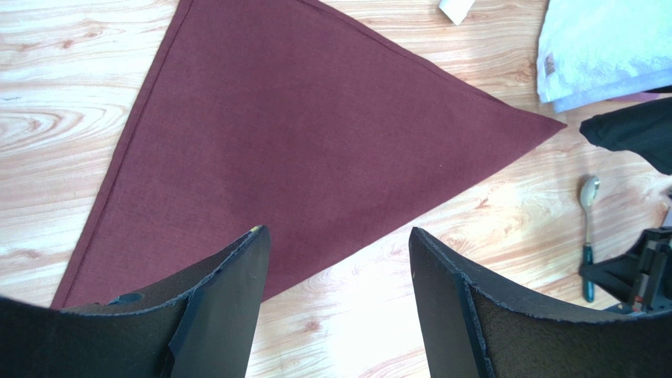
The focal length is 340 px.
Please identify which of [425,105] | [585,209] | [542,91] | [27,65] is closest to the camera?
[27,65]

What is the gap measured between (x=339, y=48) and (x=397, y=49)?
7.2 centimetres

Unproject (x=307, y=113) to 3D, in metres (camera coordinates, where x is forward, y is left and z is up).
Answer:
(0.370, 0.036, 0.086)

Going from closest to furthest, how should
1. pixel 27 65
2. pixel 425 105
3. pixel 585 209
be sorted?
pixel 27 65 < pixel 425 105 < pixel 585 209

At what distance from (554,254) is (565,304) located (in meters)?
0.486

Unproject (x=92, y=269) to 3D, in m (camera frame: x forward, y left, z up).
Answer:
(0.312, 0.229, -0.071)

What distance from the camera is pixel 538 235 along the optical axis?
0.471 meters

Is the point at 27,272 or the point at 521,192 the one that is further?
the point at 521,192

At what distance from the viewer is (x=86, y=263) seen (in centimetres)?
31.0

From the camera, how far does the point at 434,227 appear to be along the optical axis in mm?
422

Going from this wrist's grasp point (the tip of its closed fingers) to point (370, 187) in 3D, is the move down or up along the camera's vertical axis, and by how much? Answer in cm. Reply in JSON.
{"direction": "up", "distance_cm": 2.4}

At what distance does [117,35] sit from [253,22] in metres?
0.128

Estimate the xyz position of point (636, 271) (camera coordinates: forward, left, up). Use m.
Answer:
(0.410, -0.360, -0.097)

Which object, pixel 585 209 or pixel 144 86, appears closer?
pixel 144 86

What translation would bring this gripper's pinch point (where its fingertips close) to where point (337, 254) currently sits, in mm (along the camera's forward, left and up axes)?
(229, 3, -50)

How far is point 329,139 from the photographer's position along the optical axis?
14.87 inches

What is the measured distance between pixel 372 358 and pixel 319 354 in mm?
65

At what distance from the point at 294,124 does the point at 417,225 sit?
0.188m

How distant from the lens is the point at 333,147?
0.379 metres

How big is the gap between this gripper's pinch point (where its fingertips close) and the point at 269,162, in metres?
0.228

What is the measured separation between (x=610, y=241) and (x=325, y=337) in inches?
17.94

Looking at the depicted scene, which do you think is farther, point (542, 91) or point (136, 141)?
point (542, 91)

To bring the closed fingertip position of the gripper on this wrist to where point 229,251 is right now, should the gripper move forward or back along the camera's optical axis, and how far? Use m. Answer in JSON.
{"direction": "back", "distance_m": 0.039}

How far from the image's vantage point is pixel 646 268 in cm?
39.0

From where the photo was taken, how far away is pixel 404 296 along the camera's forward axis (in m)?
0.411

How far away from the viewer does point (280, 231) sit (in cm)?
36.4

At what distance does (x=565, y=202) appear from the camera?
484 mm
